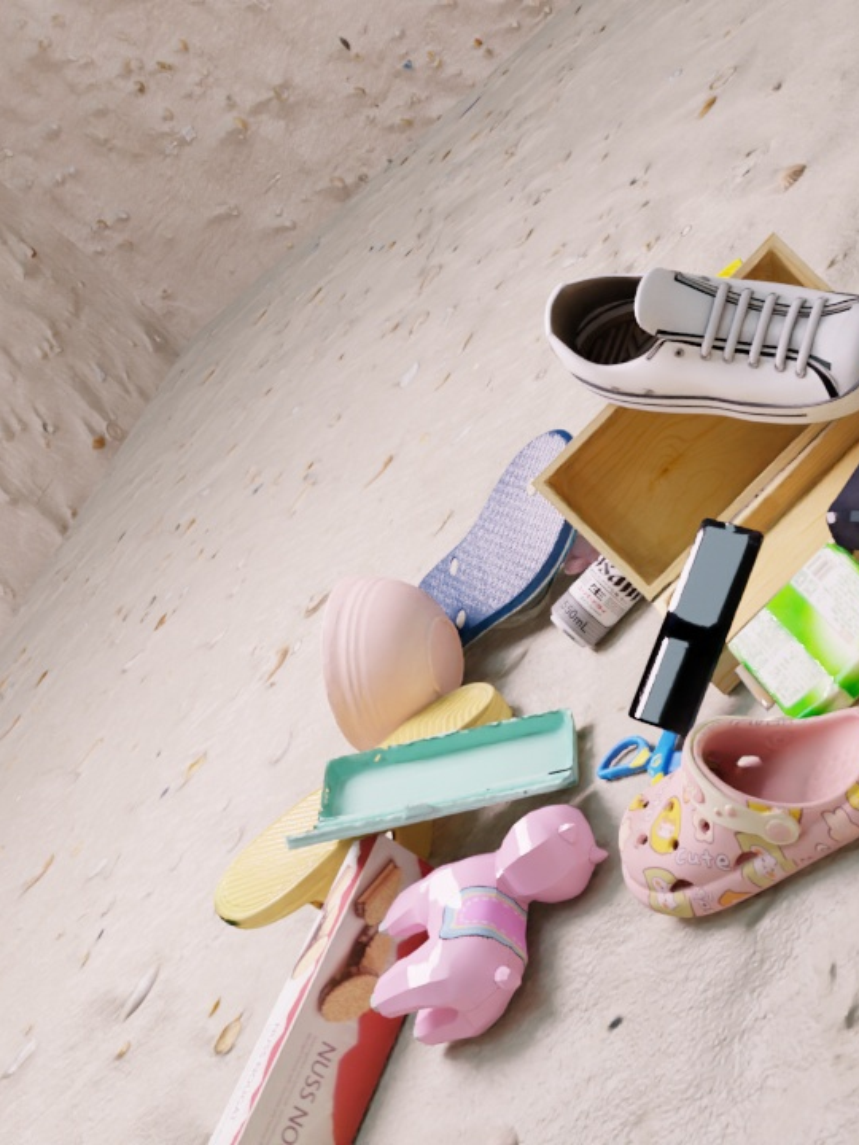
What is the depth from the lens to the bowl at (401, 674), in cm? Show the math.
Opposite edges: (374, 578), (374, 748)
Physical span across the view ≈ 13.9 cm
Span in the image = 748 - 578 = 170 px
Focal length ≈ 1460 px
Depth = focal length * physical span / span in the image = 1460 * 13.9 / 170 = 119.4 cm
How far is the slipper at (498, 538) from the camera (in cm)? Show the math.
Opposite edges: (572, 435), (441, 608)
Physical span across the view ≈ 18.1 cm
Span in the image = sqrt((572 - 441)^2 + (608 - 435)^2) = 217 px
Depth = focal length * physical span / span in the image = 1460 * 18.1 / 217 = 121.8 cm
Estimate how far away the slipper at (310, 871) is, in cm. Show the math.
Opposite edges: (224, 922), (513, 710)
Physical span across the view ≈ 26.9 cm
Span in the image = sqrt((513 - 224)^2 + (922 - 710)^2) = 358 px
Depth = focal length * physical span / span in the image = 1460 * 26.9 / 358 = 109.7 cm
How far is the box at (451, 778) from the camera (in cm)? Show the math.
Opposite edges: (286, 841), (578, 776)
Physical span across the view ≈ 20.4 cm
Span in the image = sqrt((578 - 286)^2 + (841 - 776)^2) = 299 px
Depth = focal length * physical span / span in the image = 1460 * 20.4 / 299 = 99.6 cm
